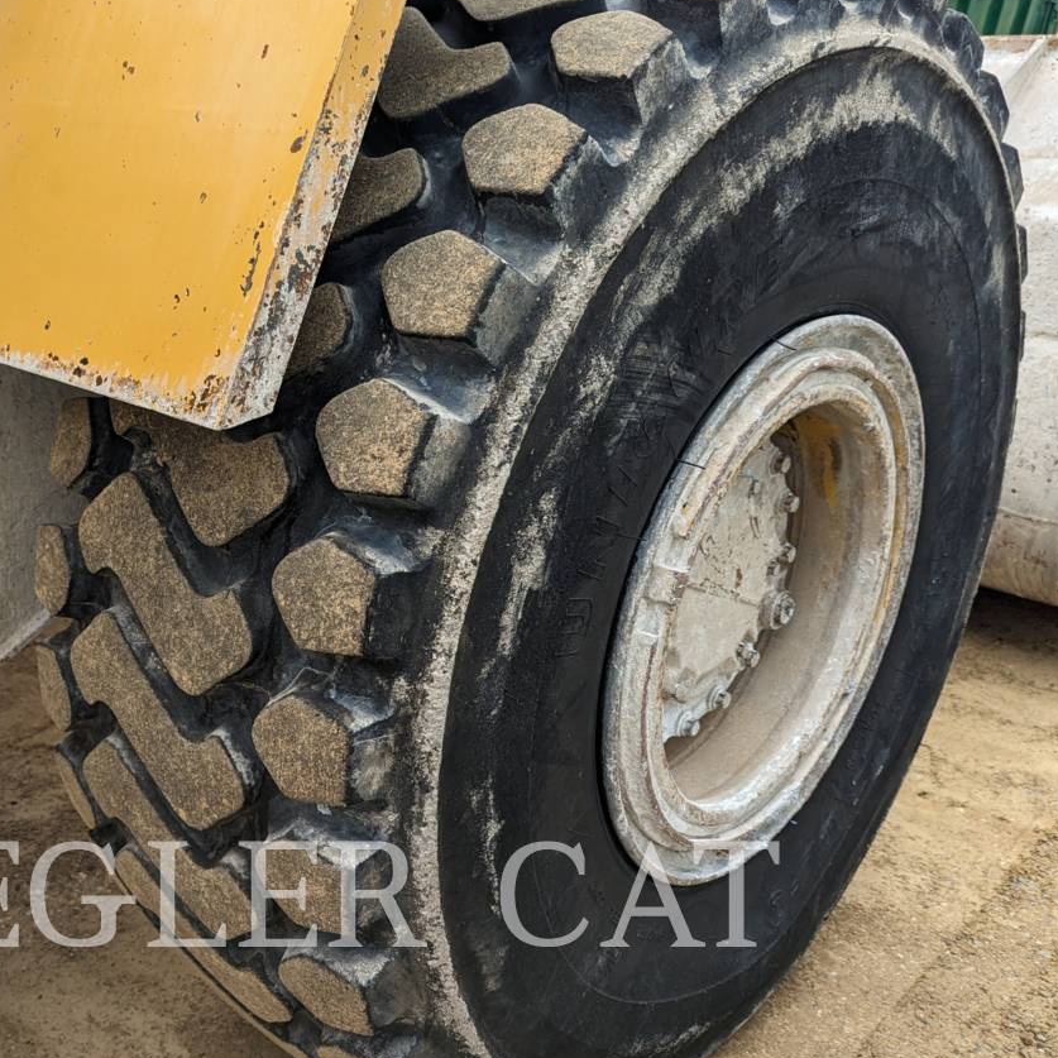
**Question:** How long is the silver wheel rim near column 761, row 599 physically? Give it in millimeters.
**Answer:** approx. 823 mm

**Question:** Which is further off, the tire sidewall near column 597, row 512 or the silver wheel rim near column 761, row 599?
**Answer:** the silver wheel rim

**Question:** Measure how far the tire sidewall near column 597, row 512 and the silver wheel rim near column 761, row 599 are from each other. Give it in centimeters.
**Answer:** approx. 72.2 cm

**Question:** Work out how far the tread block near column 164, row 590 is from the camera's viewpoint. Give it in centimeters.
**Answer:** approx. 212.6 cm

